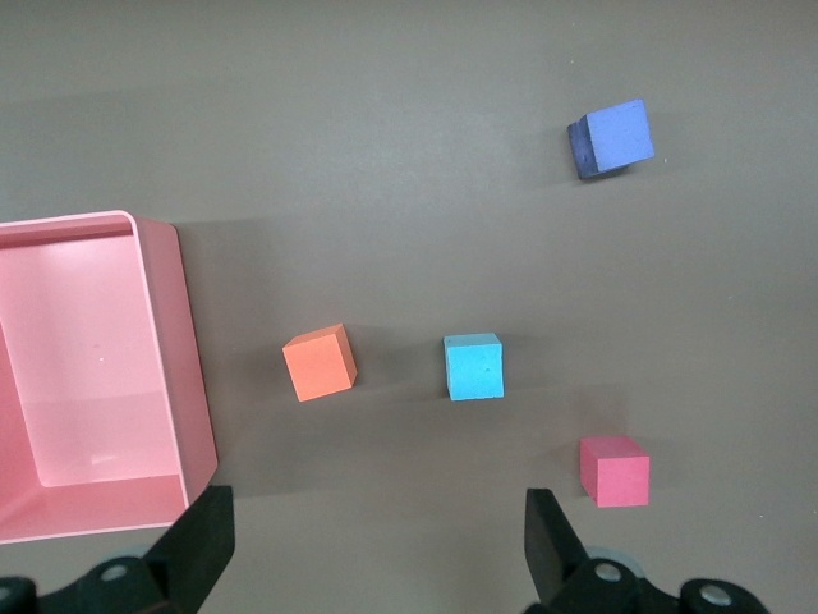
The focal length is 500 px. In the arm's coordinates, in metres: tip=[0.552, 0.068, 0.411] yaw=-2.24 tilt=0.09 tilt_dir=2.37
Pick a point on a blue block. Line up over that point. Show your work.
Blue block: at (473, 354)
Where the gripper would land: (407, 302)
Offset right in the image: about 0.069 m
Offset up in the image: about -0.047 m
Image right, in the arm's axes = (cos(yaw), sin(yaw)) = (cos(-2.24), sin(-2.24)) = (-0.620, -0.784)
Image up, in the arm's axes = (-sin(yaw), cos(yaw)) = (0.784, -0.620)
Move = offset right * image right + offset up * image up = 0.069 * (-0.620, -0.784) + (-0.047) * (0.784, -0.620) = (-0.080, -0.025) m
Target = tip + move = (0.552, 0.068) + (-0.080, -0.025) = (0.472, 0.043) m
Distance to move = sqrt((-0.080)^2 + (-0.025)^2) = 0.084 m
Lined up before moving (within 0.02 m)? 0.084 >= 0.02, so no
